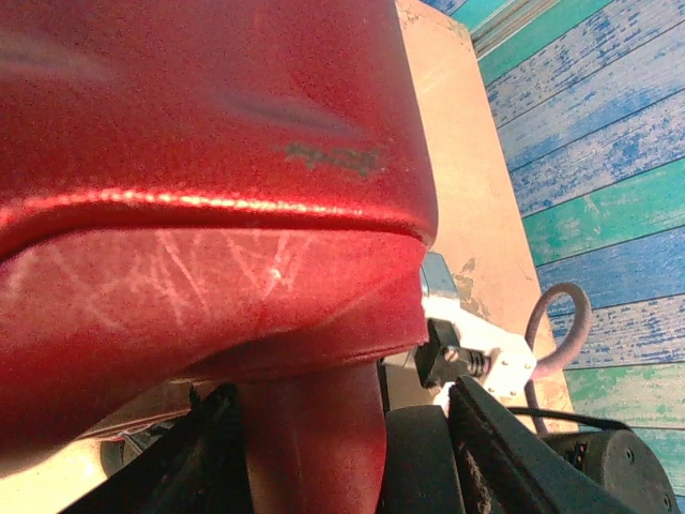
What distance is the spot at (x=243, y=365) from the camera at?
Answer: Approximately 0.067 meters.
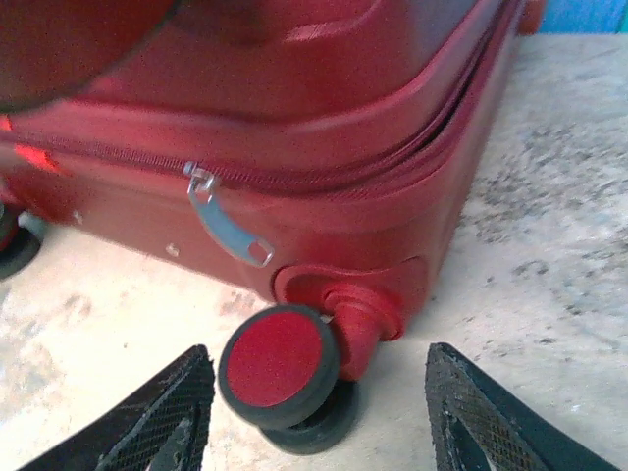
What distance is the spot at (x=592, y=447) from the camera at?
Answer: Approximately 0.164 meters.
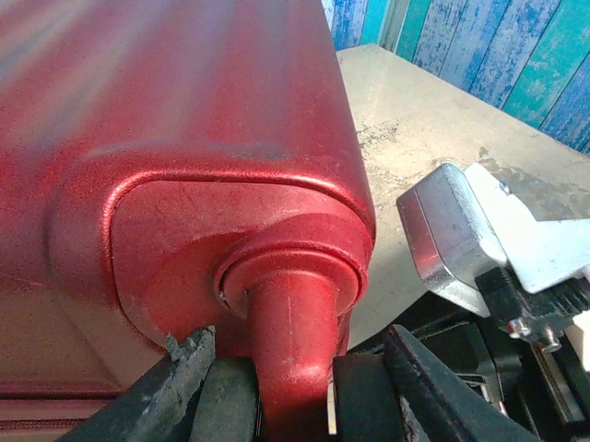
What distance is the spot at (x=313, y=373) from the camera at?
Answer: Approximately 0.078 meters.
